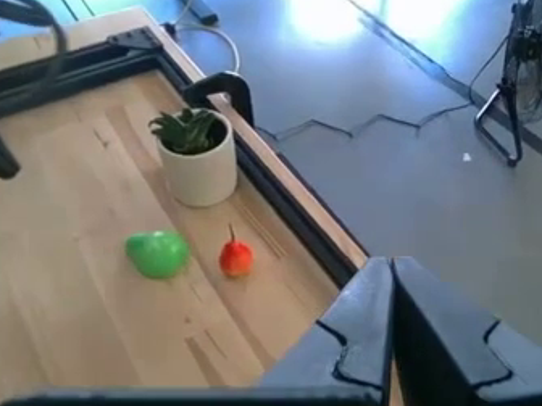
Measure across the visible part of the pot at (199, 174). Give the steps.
Physical span ≈ 7.5 cm
Opposite edges: (163, 169), (235, 151)
Span in pixels = √((235 − 163)² + (169 − 151)²) = 74 px
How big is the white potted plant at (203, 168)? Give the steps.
Physical span ≈ 10.2 cm
Opposite edges: (186, 109), (213, 204)
Span in pixels = √((213 − 186)² + (204 − 109)²) = 99 px
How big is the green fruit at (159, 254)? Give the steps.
Physical span ≈ 5.7 cm
Opposite edges: (126, 254), (187, 254)
Span in pixels = 187 − 126 = 61 px
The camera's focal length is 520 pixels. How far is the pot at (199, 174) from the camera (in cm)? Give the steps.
Distance from the camera = focal length × physical span / span in pixels = 520 × 7.5 / 74 = 52.7 cm
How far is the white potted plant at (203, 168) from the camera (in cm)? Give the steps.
Distance from the camera = focal length × physical span / span in pixels = 520 × 10.2 / 99 = 53.6 cm
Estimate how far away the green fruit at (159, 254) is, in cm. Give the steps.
Distance from the camera = focal length × physical span / span in pixels = 520 × 5.7 / 61 = 48.6 cm
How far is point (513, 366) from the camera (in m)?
0.062
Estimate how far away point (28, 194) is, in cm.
55.3
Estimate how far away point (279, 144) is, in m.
1.932
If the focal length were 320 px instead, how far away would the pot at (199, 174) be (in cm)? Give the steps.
Distance from the camera = focal length × physical span / span in pixels = 320 × 7.5 / 74 = 32.4 cm
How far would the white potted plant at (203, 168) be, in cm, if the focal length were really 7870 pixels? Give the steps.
Distance from the camera = focal length × physical span / span in pixels = 7870 × 10.2 / 99 = 810.8 cm
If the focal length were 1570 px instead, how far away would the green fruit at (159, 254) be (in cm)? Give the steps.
Distance from the camera = focal length × physical span / span in pixels = 1570 × 5.7 / 61 = 146.7 cm
